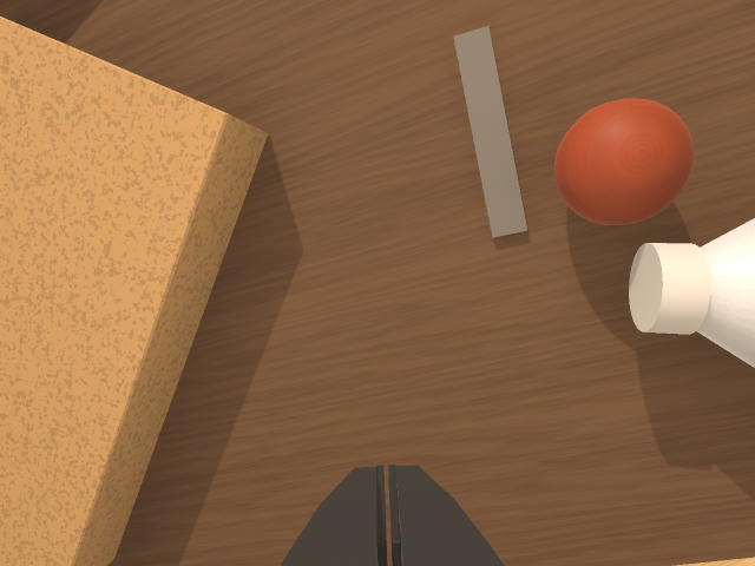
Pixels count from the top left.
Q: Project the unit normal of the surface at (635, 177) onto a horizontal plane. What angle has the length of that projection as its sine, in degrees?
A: 21
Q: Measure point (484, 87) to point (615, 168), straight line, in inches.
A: 2.6
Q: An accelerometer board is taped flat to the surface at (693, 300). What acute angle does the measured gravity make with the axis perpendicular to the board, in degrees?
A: 7
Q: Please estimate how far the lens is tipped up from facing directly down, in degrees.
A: 13
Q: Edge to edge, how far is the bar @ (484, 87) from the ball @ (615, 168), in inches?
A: 0.6
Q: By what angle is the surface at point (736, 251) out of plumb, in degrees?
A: 31
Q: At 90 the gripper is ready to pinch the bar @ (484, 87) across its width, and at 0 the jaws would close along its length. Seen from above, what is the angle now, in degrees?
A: 80
